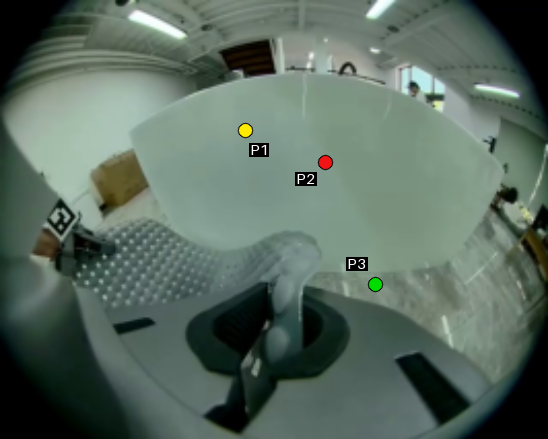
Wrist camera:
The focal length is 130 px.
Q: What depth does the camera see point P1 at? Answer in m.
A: I'd say 0.204 meters.
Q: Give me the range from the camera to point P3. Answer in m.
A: Its depth is about 0.386 meters.
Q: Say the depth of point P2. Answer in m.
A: About 0.219 meters.
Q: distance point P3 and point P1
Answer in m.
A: roughly 0.637 meters
